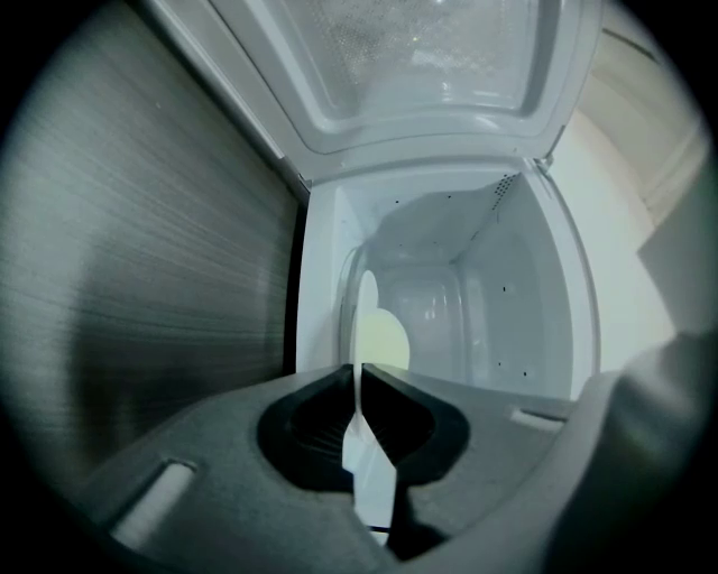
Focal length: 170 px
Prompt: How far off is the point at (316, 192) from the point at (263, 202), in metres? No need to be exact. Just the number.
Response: 0.05

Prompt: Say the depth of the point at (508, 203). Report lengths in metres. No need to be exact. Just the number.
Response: 0.13

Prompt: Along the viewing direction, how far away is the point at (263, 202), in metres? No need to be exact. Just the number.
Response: 0.11

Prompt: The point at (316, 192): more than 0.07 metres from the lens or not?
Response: yes

